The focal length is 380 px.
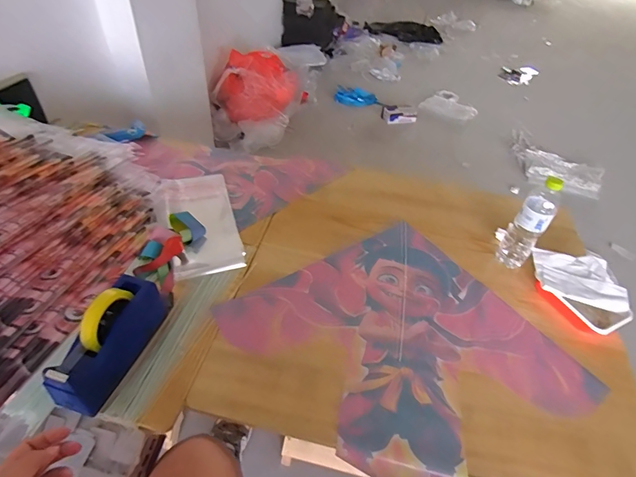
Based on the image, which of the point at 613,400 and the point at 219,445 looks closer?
the point at 219,445

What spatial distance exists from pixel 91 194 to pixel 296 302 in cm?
49.7

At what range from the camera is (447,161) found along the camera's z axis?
7.368 feet

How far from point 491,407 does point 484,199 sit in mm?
621

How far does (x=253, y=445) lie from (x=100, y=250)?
66.1cm

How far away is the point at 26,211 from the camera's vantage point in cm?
72.6

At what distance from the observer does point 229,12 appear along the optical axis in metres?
2.36

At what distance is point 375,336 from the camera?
72.2 centimetres

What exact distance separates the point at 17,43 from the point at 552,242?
5.513 feet

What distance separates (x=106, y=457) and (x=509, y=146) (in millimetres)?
2381

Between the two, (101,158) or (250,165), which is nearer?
(101,158)

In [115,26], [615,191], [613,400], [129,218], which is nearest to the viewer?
[613,400]

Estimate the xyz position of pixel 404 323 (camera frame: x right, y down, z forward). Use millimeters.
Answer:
(168, 167, 743)

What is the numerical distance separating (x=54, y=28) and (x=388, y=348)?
55.99 inches

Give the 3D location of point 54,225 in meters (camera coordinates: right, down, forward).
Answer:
(-0.517, -0.026, 0.748)

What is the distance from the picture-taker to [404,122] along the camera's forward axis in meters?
2.36

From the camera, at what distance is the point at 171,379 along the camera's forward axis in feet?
2.08

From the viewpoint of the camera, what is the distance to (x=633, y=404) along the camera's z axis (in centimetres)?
64.5

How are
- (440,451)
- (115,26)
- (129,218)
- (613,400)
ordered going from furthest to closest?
(115,26) → (129,218) → (613,400) → (440,451)

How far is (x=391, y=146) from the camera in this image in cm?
231.2

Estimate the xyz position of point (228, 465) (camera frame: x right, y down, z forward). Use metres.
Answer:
(-0.132, 0.335, 0.564)

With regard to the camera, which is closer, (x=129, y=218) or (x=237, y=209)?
(x=129, y=218)

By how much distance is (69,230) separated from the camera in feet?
2.51
